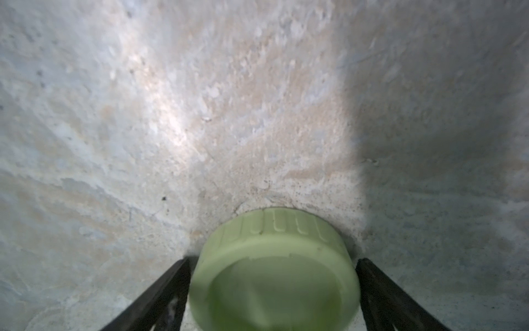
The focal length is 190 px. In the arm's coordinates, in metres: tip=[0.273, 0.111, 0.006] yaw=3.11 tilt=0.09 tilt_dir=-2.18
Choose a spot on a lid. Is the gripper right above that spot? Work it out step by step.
Lid: pixel (274, 278)
Where the gripper would land: (270, 269)
Offset right in the image ≈ 0.002 m
Offset up in the image ≈ 0.003 m
Image right, in the arm's axes = (cos(yaw), sin(yaw)) = (cos(3.11), sin(3.11)) = (-1.000, 0.032)
Image up, in the arm's axes = (-sin(yaw), cos(yaw)) = (-0.032, -1.000)
Move = offset right × image right + offset up × image up = 0.002 × (-1.000, 0.032) + 0.003 × (-0.032, -1.000) = (-0.002, -0.003) m
Goal = tip + move = (0.273, 0.111) + (-0.002, -0.003) = (0.271, 0.108) m
Distance to move = √((-0.002)² + (-0.003)²) = 0.004 m
Lined up (within 0.02 m)? 0.004 < 0.02, so yes
